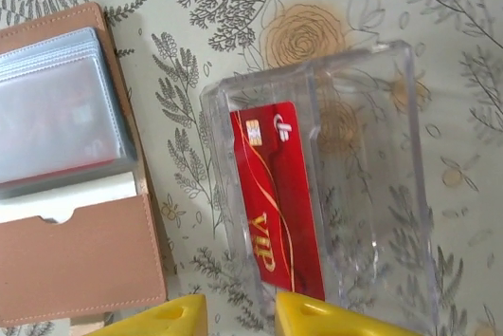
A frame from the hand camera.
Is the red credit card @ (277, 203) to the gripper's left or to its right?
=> Going by the photo, right.
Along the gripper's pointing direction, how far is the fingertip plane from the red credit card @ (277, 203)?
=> 2.8 in or so.
